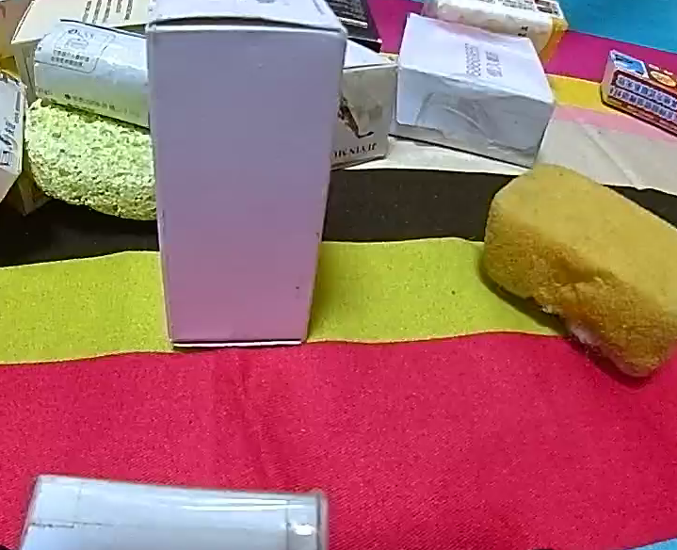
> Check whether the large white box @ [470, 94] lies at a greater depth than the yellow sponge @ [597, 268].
Yes
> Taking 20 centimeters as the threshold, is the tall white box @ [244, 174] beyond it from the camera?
No
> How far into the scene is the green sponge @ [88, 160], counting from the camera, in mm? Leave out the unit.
168
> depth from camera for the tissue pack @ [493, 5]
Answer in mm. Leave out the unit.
277
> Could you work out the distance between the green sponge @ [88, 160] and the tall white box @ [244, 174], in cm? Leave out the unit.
8.0
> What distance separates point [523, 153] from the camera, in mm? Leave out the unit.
234
